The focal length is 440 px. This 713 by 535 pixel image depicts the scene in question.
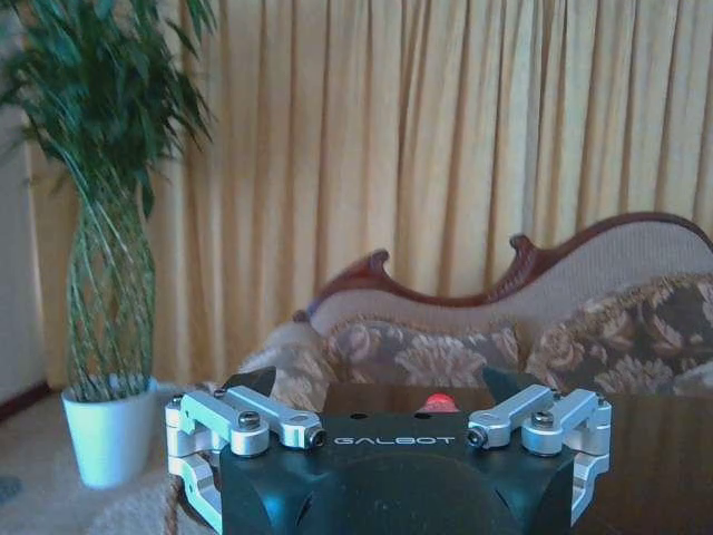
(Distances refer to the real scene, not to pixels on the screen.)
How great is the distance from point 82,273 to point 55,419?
100.8 cm

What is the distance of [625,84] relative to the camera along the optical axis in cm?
218.7

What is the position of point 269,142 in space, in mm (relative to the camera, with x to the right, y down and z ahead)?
(-454, -667, 2227)

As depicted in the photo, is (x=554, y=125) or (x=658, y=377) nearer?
(x=658, y=377)

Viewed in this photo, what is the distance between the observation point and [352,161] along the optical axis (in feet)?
7.371

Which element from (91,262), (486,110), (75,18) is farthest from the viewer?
(486,110)

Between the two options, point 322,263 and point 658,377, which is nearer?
point 658,377

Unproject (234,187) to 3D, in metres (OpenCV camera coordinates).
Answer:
(-0.639, -0.441, 2.259)

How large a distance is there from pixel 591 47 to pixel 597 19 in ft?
0.466

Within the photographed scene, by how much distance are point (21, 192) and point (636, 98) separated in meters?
3.147

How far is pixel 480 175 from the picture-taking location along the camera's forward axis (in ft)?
7.279

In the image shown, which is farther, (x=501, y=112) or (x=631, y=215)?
(x=501, y=112)

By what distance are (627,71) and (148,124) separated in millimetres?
2235

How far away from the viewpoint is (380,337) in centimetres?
151.1

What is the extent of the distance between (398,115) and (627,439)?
1.969 m

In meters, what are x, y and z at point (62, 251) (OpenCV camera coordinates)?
(-1.561, -0.116, 2.300)

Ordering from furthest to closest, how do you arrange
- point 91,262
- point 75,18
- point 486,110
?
1. point 486,110
2. point 91,262
3. point 75,18

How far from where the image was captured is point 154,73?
1539mm

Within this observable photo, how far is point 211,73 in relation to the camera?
2.180 metres

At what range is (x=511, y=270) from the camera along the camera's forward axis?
5.807 feet

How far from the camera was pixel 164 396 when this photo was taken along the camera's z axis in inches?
88.04

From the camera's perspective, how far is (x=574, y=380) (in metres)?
1.453

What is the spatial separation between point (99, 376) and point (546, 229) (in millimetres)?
2183
